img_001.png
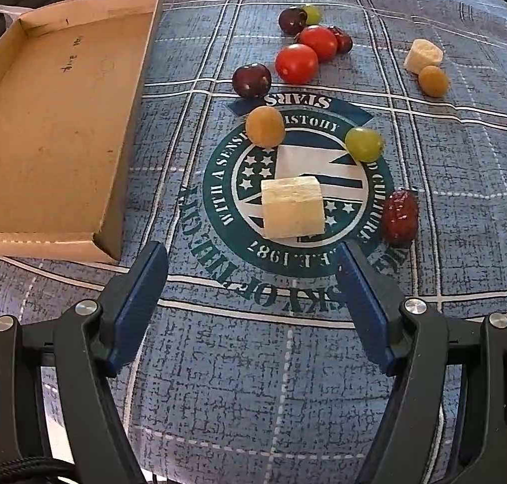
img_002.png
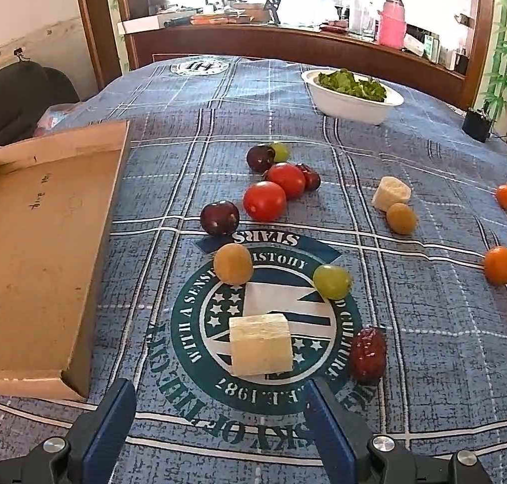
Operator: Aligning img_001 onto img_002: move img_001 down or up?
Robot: down
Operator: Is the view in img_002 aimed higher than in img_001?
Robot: yes
